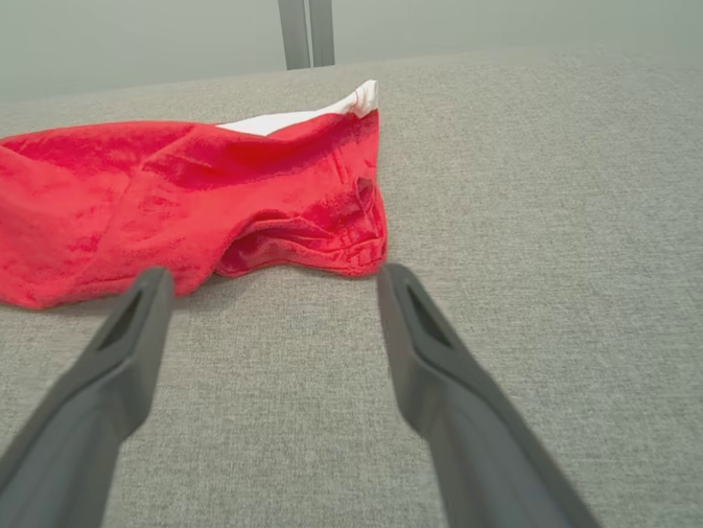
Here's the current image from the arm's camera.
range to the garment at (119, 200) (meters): 0.250
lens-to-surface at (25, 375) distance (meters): 0.220
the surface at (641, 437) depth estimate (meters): 0.208
